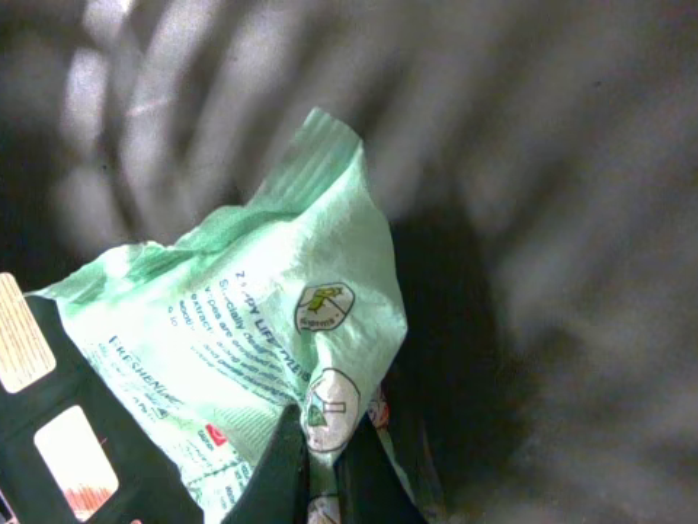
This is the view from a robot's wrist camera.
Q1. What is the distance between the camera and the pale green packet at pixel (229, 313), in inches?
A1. 3.4

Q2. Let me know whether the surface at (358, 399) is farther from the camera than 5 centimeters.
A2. yes

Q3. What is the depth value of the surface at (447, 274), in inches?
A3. 4.0

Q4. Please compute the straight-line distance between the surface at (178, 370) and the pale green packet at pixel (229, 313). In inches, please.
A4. 0.8

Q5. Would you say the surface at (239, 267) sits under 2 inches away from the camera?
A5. no

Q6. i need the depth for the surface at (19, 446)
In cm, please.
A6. 9.8

